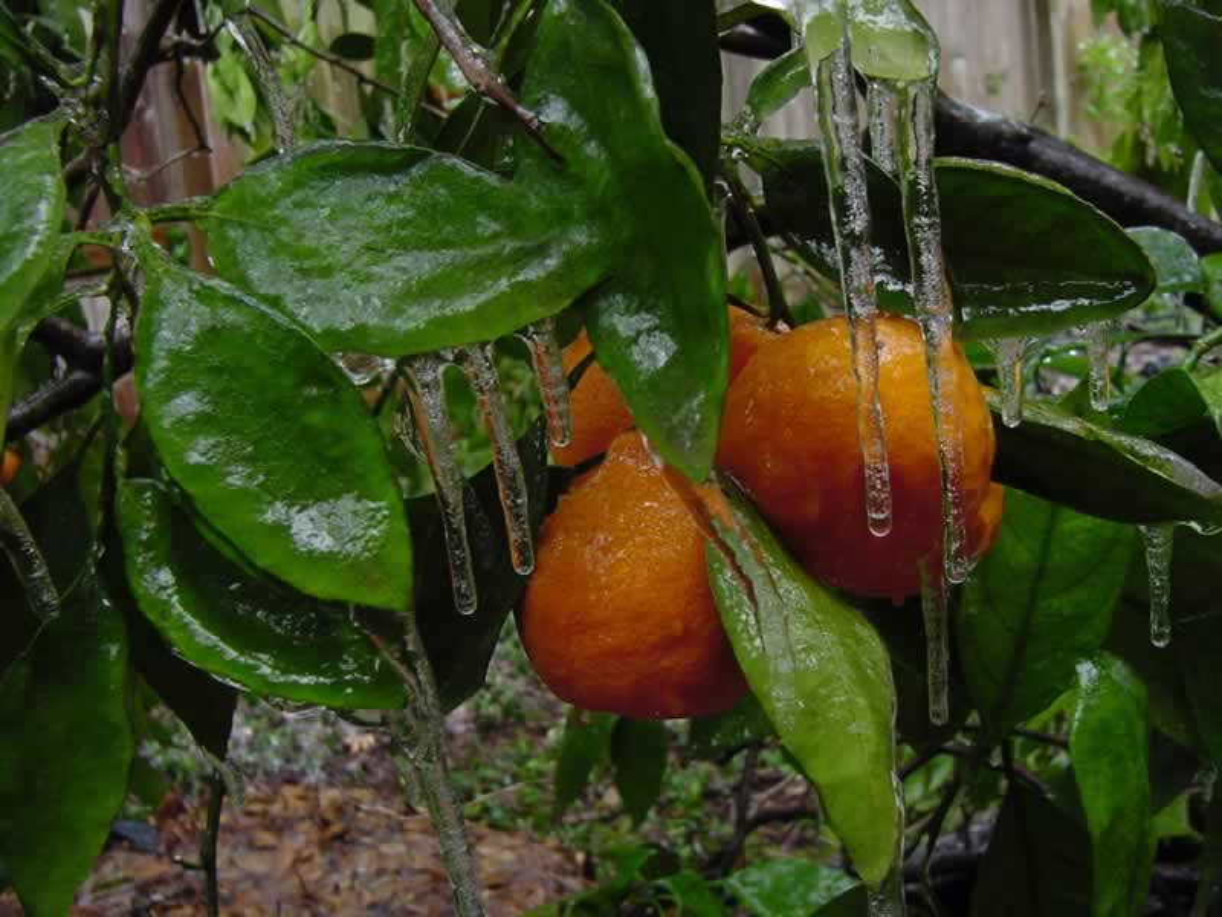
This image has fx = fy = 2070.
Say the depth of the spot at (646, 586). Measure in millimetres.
476 mm

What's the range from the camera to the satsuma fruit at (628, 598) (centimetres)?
47.6 cm

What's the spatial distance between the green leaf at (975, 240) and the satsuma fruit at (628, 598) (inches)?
4.4 in

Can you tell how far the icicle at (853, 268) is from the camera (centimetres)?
43.1 cm

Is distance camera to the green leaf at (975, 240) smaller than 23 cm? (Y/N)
N

